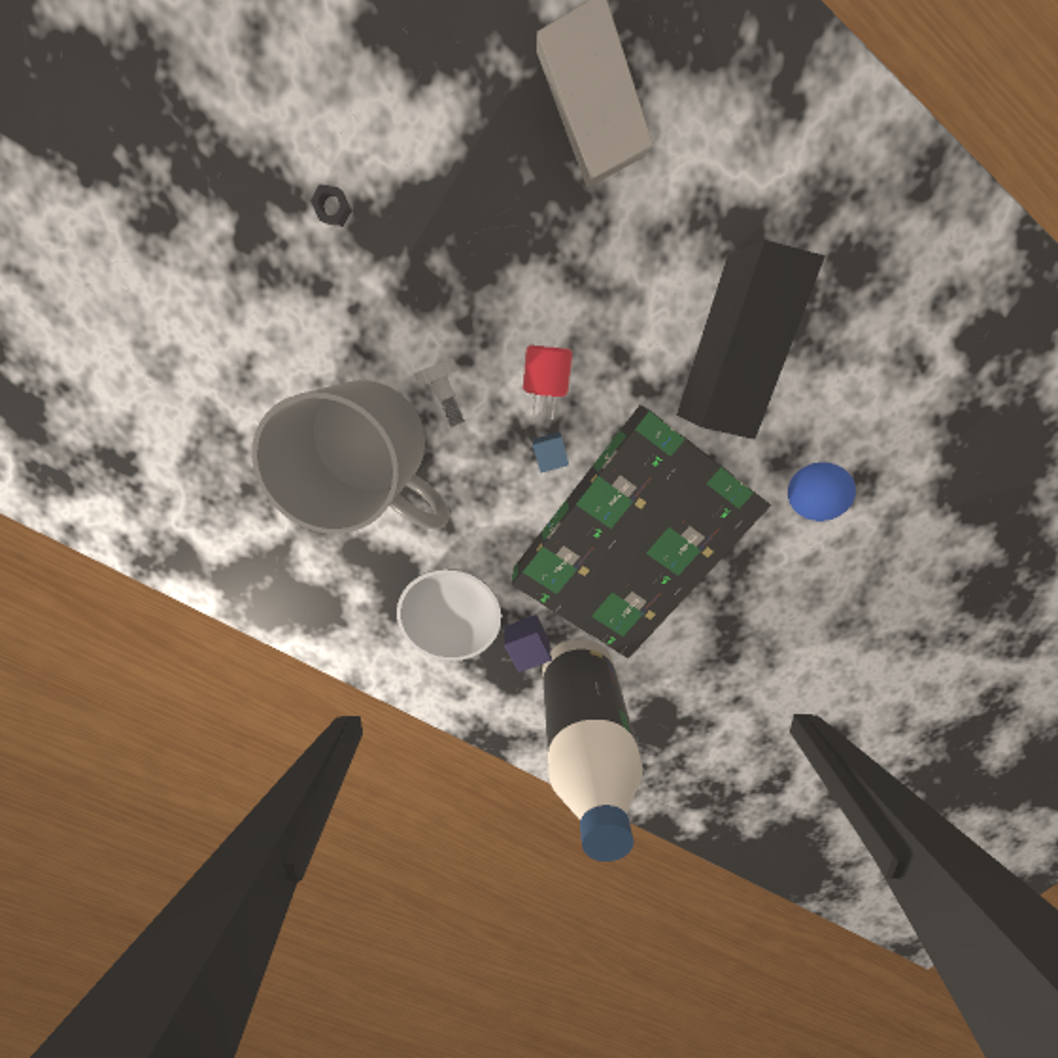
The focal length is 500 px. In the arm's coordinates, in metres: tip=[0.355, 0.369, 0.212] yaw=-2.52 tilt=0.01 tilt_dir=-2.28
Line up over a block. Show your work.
Block: at (550, 452)
Going straight down, the gripper lands at: (538, 454)
Offset right in the picture ≈ 0.008 m
Offset up in the picture ≈ 0.001 m
Picture right, in the arm's axes = (cos(yaw), sin(yaw)) = (cos(-2.52), sin(-2.52)) = (-0.813, -0.582)
Picture up, in the arm's axes = (-sin(yaw), cos(yaw)) = (0.582, -0.813)
Move = offset right × picture right + offset up × picture up = 0.008 × (-0.813, -0.582) + 0.001 × (0.582, -0.813) = (-0.006, -0.005) m
New position = tip + move = (0.355, 0.369) + (-0.006, -0.005) = (0.349, 0.364) m
Distance to move = √((-0.006)² + (-0.005)²) = 0.008 m
Already lined up (within 0.02 m)? 0.008 < 0.02, so yes
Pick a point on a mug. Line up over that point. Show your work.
Mug: at (344, 458)
Going straight down, the gripper lands at: (538, 454)
Offset right in the picture ≈ -0.142 m
Offset up in the picture ≈ -0.006 m
Picture right, in the arm's axes = (cos(yaw), sin(yaw)) = (cos(-2.52), sin(-2.52)) = (-0.813, -0.582)
Picture up, in the arm's axes = (-sin(yaw), cos(yaw)) = (0.582, -0.813)
Move = offset right × picture right + offset up × picture up = -0.142 × (-0.813, -0.582) + (-0.006) × (0.582, -0.813) = (0.112, 0.088) m
New position = tip + move = (0.355, 0.369) + (0.112, 0.088) = (0.467, 0.457) m
Distance to move = √(0.112² + 0.088²) = 0.142 m
Already lined up (within 0.02 m)? 0.142 ≥ 0.02, so no
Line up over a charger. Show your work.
Charger: at (546, 375)
Going straight down, the gripper lands at: (538, 454)
Offset right in the picture ≈ 0.004 m
Offset up in the picture ≈ 0.054 m
Picture right, in the arm's axes = (cos(yaw), sin(yaw)) = (cos(-2.52), sin(-2.52)) = (-0.813, -0.582)
Picture up, in the arm's axes = (-sin(yaw), cos(yaw)) = (0.582, -0.813)
Move = offset right × picture right + offset up × picture up = 0.004 × (-0.813, -0.582) + 0.054 × (0.582, -0.813) = (0.028, -0.046) m
New position = tip + move = (0.355, 0.369) + (0.028, -0.046) = (0.383, 0.323) m
Distance to move = √(0.028² + (-0.046)²) = 0.054 m
Already lined up (within 0.02 m)? 0.054 ≥ 0.02, so no
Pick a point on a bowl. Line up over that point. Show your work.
Bowl: at (448, 614)
Going straight down, the gripper lands at: (538, 454)
Offset right in the picture ≈ -0.074 m
Offset up in the picture ≈ -0.139 m
Picture right, in the arm's axes = (cos(yaw), sin(yaw)) = (cos(-2.52), sin(-2.52)) = (-0.813, -0.582)
Picture up, in the arm's axes = (-sin(yaw), cos(yaw)) = (0.582, -0.813)
Move = offset right × picture right + offset up × picture up = -0.074 × (-0.813, -0.582) + (-0.139) × (0.582, -0.813) = (-0.021, 0.156) m
New position = tip + move = (0.355, 0.369) + (-0.021, 0.156) = (0.334, 0.525) m
Distance to move = √((-0.021)² + 0.156²) = 0.157 m
Already lined up (within 0.02 m)? 0.157 ≥ 0.02, so no
